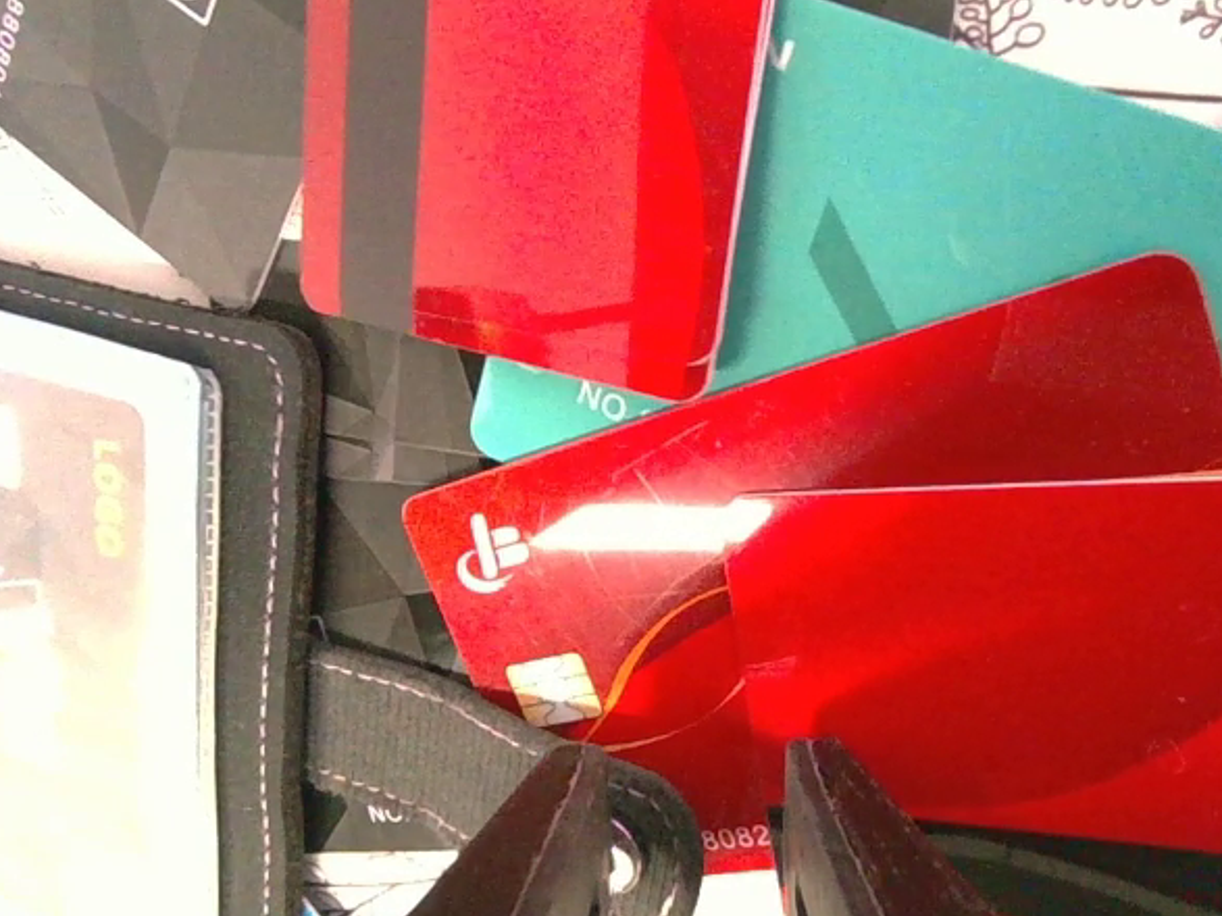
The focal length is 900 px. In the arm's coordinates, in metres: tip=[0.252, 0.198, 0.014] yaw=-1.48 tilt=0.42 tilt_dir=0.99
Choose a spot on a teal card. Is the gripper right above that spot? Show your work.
Teal card: pixel (960, 180)
Where the gripper would land: (716, 777)
Gap right in the picture ≈ 0.024 m
Gap up in the picture ≈ 0.061 m
Picture right, in the arm's axes = (cos(yaw), sin(yaw)) = (cos(-1.48), sin(-1.48)) = (0.091, -0.996)
Picture up, in the arm's axes = (-sin(yaw), cos(yaw)) = (0.996, 0.091)
Move = gap right × picture right + gap up × picture up = 0.024 × (0.091, -0.996) + 0.061 × (0.996, 0.091) = (0.063, -0.018) m
Target = tip + move = (0.252, 0.198) + (0.063, -0.018) = (0.315, 0.180) m
Distance to move = √(0.063² + (-0.018)²) = 0.066 m
Lined up (within 0.02 m)? 0.066 ≥ 0.02, so no
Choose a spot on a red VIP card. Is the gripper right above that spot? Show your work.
Red VIP card: pixel (1191, 690)
Where the gripper would land: (716, 777)
Gap right in the picture ≈ 0.045 m
Gap up in the picture ≈ 0.018 m
Picture right, in the arm's axes = (cos(yaw), sin(yaw)) = (cos(-1.48), sin(-1.48)) = (0.091, -0.996)
Picture up, in the arm's axes = (-sin(yaw), cos(yaw)) = (0.996, 0.091)
Move = gap right × picture right + gap up × picture up = 0.045 × (0.091, -0.996) + 0.018 × (0.996, 0.091) = (0.022, -0.043) m
Target = tip + move = (0.252, 0.198) + (0.022, -0.043) = (0.274, 0.155) m
Distance to move = √(0.022² + (-0.043)²) = 0.048 m
Lined up (within 0.02 m)? 0.048 ≥ 0.02, so no
